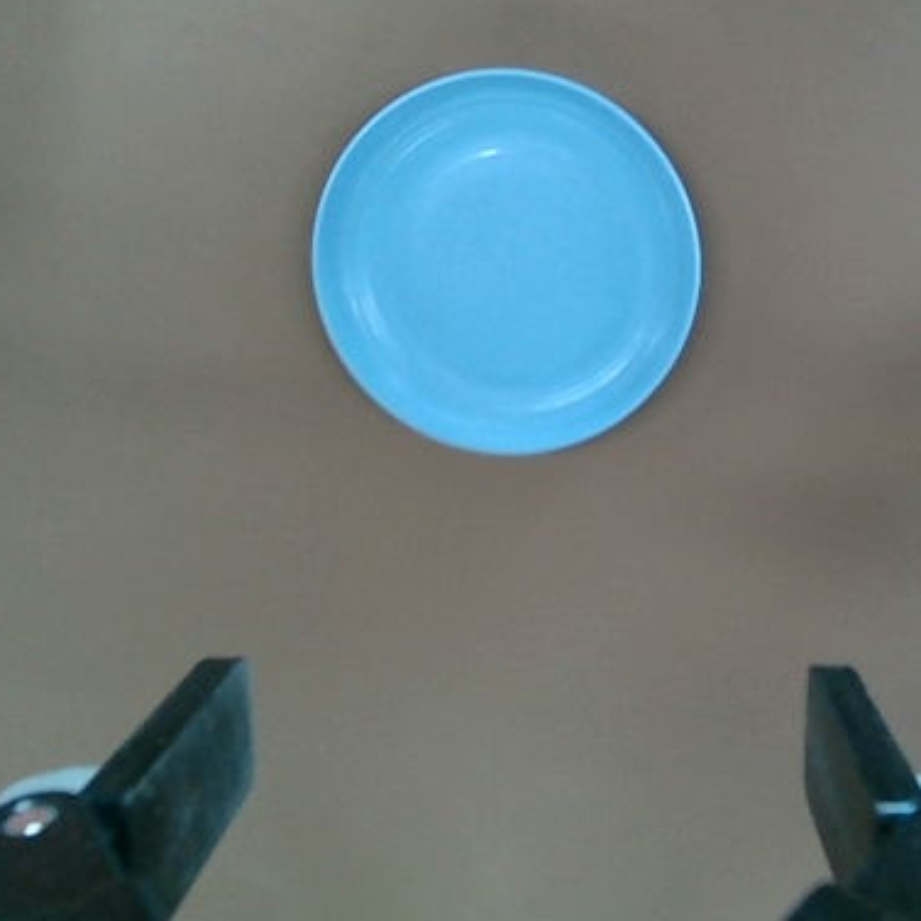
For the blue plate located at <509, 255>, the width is 20 cm.
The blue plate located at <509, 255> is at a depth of 50 cm.
